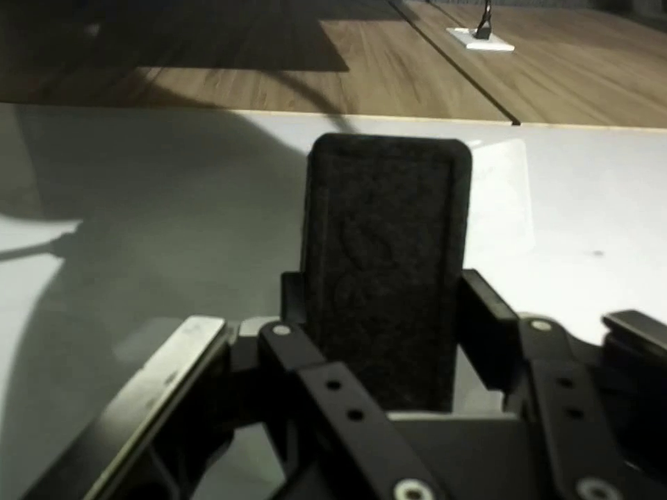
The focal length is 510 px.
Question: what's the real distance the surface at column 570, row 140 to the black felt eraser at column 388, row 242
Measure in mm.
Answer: roughly 487 millimeters

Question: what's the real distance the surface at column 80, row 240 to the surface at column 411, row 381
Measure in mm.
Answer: roughly 284 millimeters

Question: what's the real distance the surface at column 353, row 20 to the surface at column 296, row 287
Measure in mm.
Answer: roughly 1009 millimeters

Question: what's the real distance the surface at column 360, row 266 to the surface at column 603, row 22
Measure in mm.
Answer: roughly 1302 millimeters

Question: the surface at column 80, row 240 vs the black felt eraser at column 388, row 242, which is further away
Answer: the surface at column 80, row 240

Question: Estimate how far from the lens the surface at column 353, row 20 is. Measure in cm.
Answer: roughly 104 centimeters

